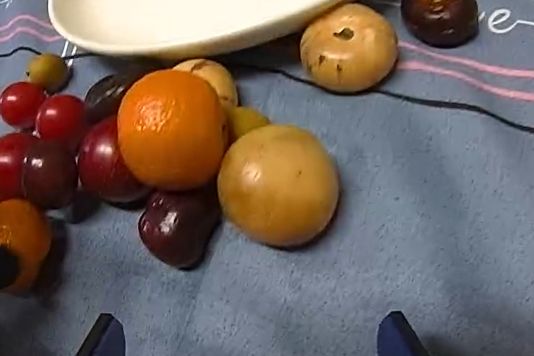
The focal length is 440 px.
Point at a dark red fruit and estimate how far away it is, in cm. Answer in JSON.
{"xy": [106, 176], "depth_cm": 18.4}
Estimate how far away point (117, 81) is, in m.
0.21
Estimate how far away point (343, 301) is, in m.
0.16
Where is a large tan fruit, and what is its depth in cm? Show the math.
Position in the image: (277, 183)
Opposite edges: (223, 162), (335, 207)
Apparent size = √((335 - 223)² + (207 - 162)²) = 121 px
True size ≈ 4.5 cm
Distance = focal length · true size / apparent size = 440 · 4.5 / 121 = 16.4 cm
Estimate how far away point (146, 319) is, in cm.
17.4
